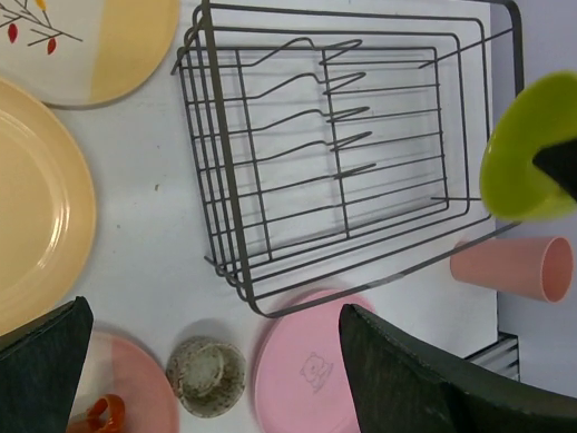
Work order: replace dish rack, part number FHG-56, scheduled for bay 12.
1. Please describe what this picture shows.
A dark wire rack stands on a white surface among plates, cups and a clear glass, with a green item at the right and dark gripper fingers at the lower edge.
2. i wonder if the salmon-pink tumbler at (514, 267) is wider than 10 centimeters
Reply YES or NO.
NO
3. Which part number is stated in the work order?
The part number stated in the work order is FHG-56.
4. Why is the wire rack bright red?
It is not red; it is dark grey.
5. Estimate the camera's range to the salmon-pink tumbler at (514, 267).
roughly 55.4 centimeters
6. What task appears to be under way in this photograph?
Placing dishes in a rack
